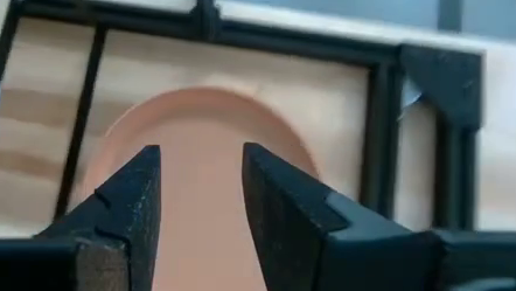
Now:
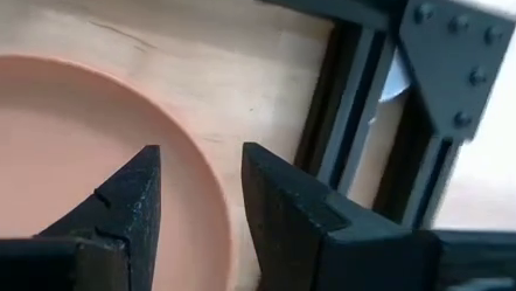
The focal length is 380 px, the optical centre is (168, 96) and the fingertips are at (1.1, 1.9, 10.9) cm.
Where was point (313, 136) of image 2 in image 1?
[366, 132]
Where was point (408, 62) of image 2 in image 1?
[414, 81]
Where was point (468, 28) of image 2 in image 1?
[446, 60]
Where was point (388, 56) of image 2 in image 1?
[400, 80]
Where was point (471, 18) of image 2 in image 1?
[446, 55]
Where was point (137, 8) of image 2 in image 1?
[259, 70]
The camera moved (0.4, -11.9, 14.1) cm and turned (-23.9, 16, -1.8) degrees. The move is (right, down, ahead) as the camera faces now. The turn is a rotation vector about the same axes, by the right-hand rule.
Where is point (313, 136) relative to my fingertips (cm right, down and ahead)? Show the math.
Same point in image 1: (366, 132)
Lens distortion: small
With the camera's turn undone = (366, 132) rotated by (23.9, -16, 1.8) degrees = (251, -23)
Shift in y = -23 - 136 = -159 px
Pixels from centre = -23 - 96 = -119 px
Depth = (focal length * move down - pixels from centre * move ahead) / shift = (380 * (-11.9) - (-119) * 14.1) / (-159) = (-4522 - (-1677.9)) / (-159) = -2844.1 / (-159) = 17.9 cm
Right of the camera = (x - centre x) * depth / focal length = (313 - 168) * 17.9 / 380 = 6.8 cm
Down from the camera = (y - centre y) * depth / focal length = (136 - 96) * 17.9 / 380 = 1.9 cm
Offset = (right, down, depth) - fingertips = (6.8, 1.9, 17.9) - (1.1, 1.9, 10.9) = (5.7, 0.0, 7.0) cm
Would closing now pinch that exact spot? no
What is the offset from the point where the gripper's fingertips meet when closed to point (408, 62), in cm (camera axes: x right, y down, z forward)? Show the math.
Same point in image 1: (414, 81)
Lens distortion: small
With the camera's turn undone = (414, 81) rotated by (23.9, -16, 1.8) degrees = (301, -71)
Shift in y = -71 - 62 = -133 px
Pixels from centre = -71 - 96 = -167 px
Depth = (focal length * move down - pixels from centre * move ahead) / shift = (380 * (-11.9) - (-167) * 14.1) / (-133) = (-4522 - (-2354.7)) / (-133) = -2167.3 / (-133) = 16.3 cm
Right of the camera = (x - centre x) * depth / focal length = (408 - 168) * 16.3 / 380 = 10.3 cm
Down from the camera = (y - centre y) * depth / focal length = (62 - 96) * 16.3 / 380 = -1.5 cm
Offset = (right, down, depth) - fingertips = (10.3, -1.5, 16.3) - (1.1, 1.9, 10.9) = (9.2, -3.4, 5.4) cm
Would closing now pinch that exact spot? no
